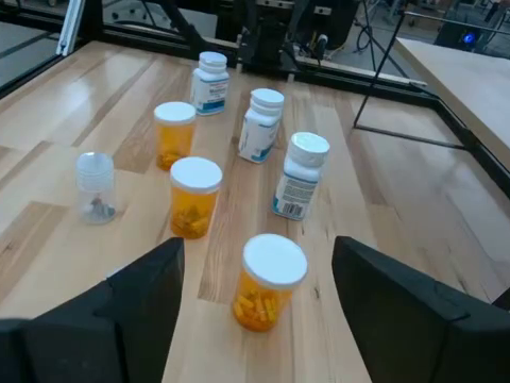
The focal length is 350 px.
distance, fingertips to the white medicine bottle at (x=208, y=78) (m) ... 0.422
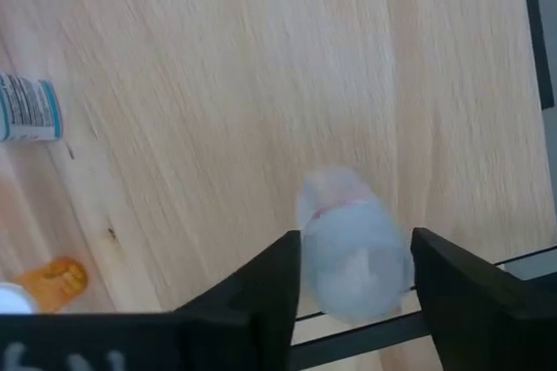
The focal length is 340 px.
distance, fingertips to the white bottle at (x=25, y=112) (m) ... 0.271
